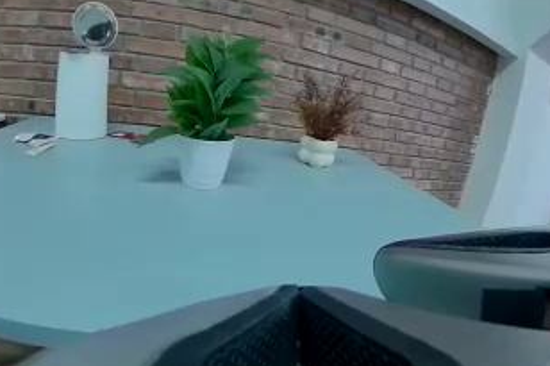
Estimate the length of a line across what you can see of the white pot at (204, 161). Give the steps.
Actual size: about 8.0 cm
Edges: (181, 162), (228, 164)
Size in pixels = sqrt((228 - 181)^2 + (164 - 162)^2) = 47 px
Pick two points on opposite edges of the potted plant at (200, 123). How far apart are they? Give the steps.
Actual size: about 25.3 cm
Edges: (182, 176), (230, 38)
Size in pixels = sqrt((230 - 182)^2 + (176 - 38)^2) = 146 px
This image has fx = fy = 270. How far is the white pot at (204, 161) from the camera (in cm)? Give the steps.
Depth = focal length * actual size / size in pixels = 270 * 8.0 / 47 = 46.0 cm
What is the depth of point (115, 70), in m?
0.751
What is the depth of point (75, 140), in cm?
55.9
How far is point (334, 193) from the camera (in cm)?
56.5
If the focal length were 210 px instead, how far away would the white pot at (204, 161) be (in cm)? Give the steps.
Depth = focal length * actual size / size in pixels = 210 * 8.0 / 47 = 35.7 cm
